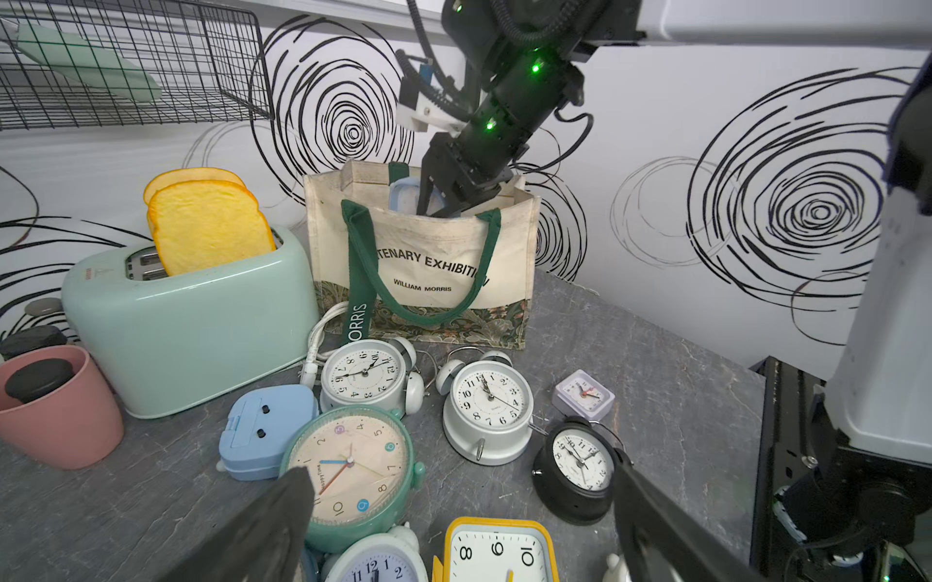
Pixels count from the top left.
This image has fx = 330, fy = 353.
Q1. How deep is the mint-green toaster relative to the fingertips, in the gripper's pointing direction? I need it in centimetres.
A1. Approx. 23.3 centimeters.

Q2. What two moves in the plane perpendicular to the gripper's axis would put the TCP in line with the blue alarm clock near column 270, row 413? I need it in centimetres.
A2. To center the blue alarm clock near column 270, row 413 on the tool axis, the gripper moves 21.7 centimeters to the left and 19.0 centimeters down.

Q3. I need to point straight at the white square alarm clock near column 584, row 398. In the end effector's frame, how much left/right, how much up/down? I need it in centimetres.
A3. It's 16.5 centimeters to the right and 23.1 centimeters down.

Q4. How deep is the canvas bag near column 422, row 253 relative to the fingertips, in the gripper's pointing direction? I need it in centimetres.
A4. Approx. 32.0 centimeters.

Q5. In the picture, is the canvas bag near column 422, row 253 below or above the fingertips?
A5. The canvas bag near column 422, row 253 appears above the fingertips in the picture.

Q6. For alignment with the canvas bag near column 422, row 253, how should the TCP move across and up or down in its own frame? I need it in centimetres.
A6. To center the canvas bag near column 422, row 253 on the tool axis, the gripper moves 5.0 centimeters to the left and 5.2 centimeters down.

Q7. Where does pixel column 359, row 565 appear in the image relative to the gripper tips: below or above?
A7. In the image, pixel column 359, row 565 is below the gripper tips.

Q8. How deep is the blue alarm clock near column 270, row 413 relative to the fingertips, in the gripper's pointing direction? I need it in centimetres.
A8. Approx. 20.9 centimeters.

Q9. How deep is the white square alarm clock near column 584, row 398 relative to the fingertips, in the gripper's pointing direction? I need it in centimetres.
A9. Approx. 27.3 centimeters.

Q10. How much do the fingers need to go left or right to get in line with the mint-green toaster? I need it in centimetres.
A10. 30.0 centimeters to the left, more or less.

